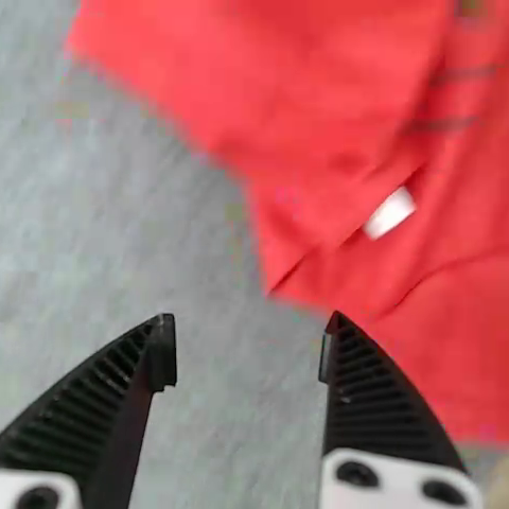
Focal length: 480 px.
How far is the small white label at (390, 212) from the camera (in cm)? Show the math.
Actual size ~ 2.8 cm
Opposite edges: (365, 234), (411, 195)
Apparent size = sqrt((411 - 365)**2 + (234 - 195)**2) = 60 px
Depth = focal length * actual size / apparent size = 480 * 2.8 / 60 = 22.4 cm
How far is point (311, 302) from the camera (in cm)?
22.9
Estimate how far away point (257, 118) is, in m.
0.223
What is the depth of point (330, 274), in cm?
22.9
